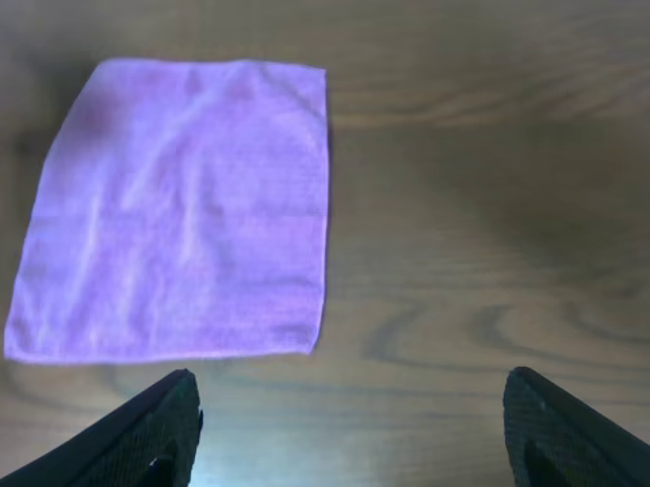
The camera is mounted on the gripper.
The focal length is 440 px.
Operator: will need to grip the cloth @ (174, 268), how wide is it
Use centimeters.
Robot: approx. 28.5 centimeters
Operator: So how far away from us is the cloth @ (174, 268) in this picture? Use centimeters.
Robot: approx. 40.0 centimeters
